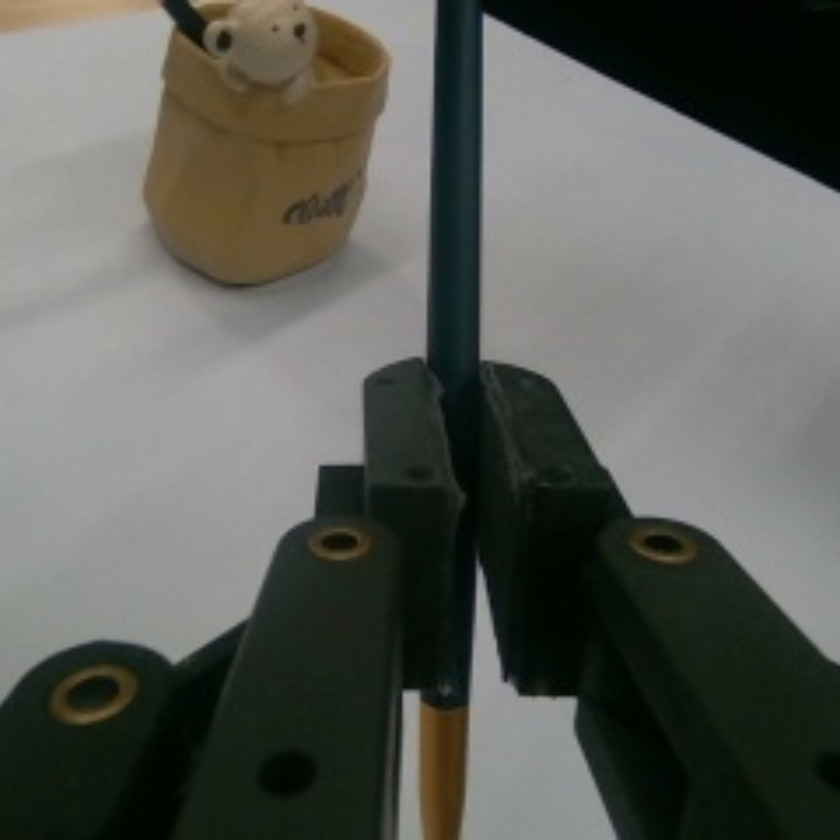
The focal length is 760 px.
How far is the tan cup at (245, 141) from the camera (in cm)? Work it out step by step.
True span ≈ 7.2 cm
Edge pixels: (160, 127), (364, 162)
Apparent span = √((364 − 160)² + (162 − 127)²) = 207 px
Depth = focal length × true span / apparent span = 760 × 7.2 / 207 = 26.4 cm
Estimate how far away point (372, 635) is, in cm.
6.3
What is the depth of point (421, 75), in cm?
45.5
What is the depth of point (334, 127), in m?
0.255
